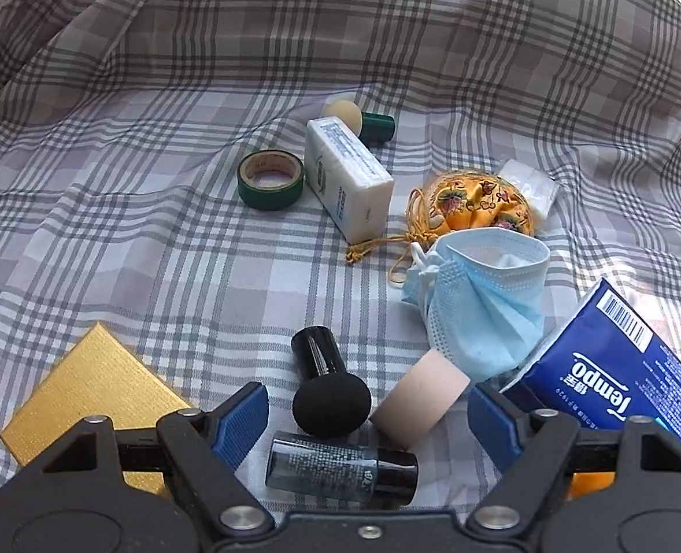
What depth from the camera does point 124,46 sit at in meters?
0.353

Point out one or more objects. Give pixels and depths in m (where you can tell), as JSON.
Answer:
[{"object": "small white tissue packet", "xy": [533, 182], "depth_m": 0.307}, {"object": "green-handled sponge", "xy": [362, 125]}, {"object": "white box", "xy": [348, 177], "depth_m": 0.254}, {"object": "beige sponge", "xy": [420, 399], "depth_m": 0.184}, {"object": "gold box", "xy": [85, 405]}, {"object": "dark cosmetic bottle", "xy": [345, 468], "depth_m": 0.178}]

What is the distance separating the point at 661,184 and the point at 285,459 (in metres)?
0.502

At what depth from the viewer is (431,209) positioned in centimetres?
26.9

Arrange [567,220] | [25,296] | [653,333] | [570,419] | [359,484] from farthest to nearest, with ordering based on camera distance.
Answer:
[567,220] → [25,296] → [653,333] → [359,484] → [570,419]

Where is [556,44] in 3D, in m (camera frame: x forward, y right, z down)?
(0.343, 0.209, -0.233)

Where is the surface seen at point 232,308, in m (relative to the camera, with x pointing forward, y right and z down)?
(0.248, -0.064, 0.019)

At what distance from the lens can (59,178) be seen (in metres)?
0.296

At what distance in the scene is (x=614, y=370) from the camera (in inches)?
7.16

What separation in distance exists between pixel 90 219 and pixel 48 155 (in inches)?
4.40

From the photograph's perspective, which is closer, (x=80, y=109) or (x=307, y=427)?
(x=307, y=427)

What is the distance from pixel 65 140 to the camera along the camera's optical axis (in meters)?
0.325

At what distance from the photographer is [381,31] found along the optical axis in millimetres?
351

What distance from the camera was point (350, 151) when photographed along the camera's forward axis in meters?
0.265

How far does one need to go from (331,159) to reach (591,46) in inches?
12.37

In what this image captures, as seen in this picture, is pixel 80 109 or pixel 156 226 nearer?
pixel 156 226

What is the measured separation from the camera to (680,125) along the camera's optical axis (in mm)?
369

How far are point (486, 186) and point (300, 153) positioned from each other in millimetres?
151
